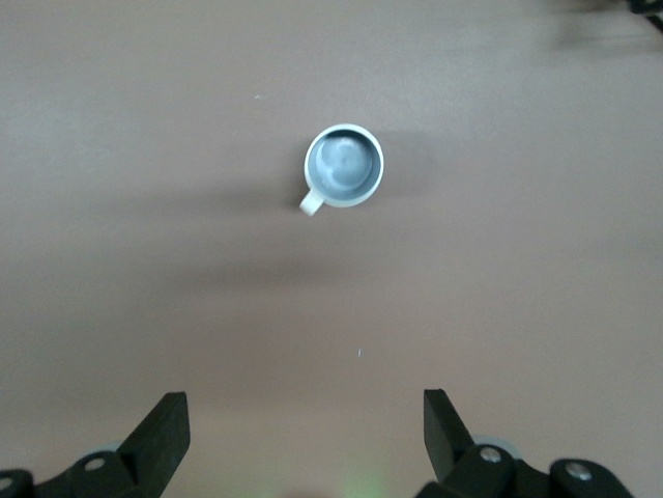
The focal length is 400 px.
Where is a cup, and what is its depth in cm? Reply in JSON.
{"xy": [344, 163], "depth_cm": 49.9}
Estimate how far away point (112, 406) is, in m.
0.625
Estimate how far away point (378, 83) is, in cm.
47.7
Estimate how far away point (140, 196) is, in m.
0.528
